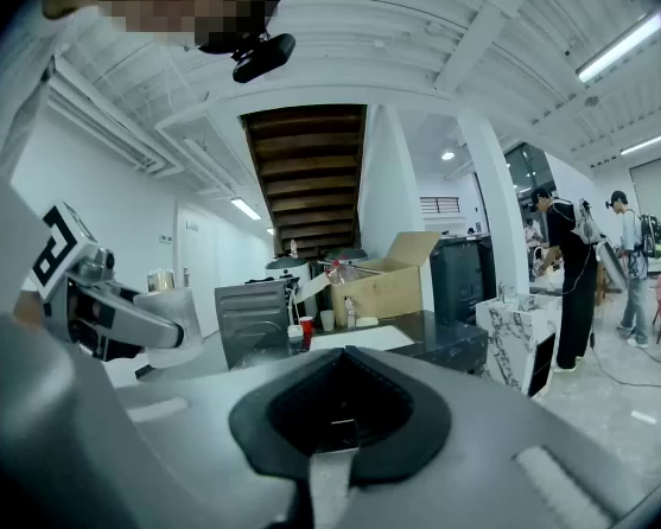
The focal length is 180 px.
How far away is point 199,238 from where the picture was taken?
8.552ft

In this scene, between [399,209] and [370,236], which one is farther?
[370,236]

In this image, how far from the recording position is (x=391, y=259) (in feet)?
4.664

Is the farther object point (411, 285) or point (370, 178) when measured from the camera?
point (370, 178)

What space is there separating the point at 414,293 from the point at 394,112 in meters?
1.660

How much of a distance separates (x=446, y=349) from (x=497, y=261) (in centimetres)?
137.9

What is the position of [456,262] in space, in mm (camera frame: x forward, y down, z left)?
(1317, -8, -1065)

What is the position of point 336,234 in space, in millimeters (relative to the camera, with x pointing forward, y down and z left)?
(2989, -511, -97)

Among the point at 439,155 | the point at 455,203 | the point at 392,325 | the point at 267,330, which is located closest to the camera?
the point at 392,325

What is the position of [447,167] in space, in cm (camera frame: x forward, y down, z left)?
(572.7, -385.8, -464.1)

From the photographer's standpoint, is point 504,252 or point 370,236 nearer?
point 504,252

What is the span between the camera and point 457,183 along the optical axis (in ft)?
19.665

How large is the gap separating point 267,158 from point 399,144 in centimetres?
144.5

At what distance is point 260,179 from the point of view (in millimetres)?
1938

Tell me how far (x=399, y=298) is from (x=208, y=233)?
3209 millimetres

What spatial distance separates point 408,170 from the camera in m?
1.285

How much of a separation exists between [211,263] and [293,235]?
1.591m

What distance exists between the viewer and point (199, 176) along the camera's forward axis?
209.4 centimetres

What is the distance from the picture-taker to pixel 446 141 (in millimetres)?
4499

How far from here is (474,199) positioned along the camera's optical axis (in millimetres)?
5959

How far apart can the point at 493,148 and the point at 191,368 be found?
397.5 cm

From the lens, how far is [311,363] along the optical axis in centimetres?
8.9

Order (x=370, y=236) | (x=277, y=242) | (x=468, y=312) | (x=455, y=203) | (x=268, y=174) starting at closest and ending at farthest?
1. (x=468, y=312)
2. (x=268, y=174)
3. (x=370, y=236)
4. (x=277, y=242)
5. (x=455, y=203)
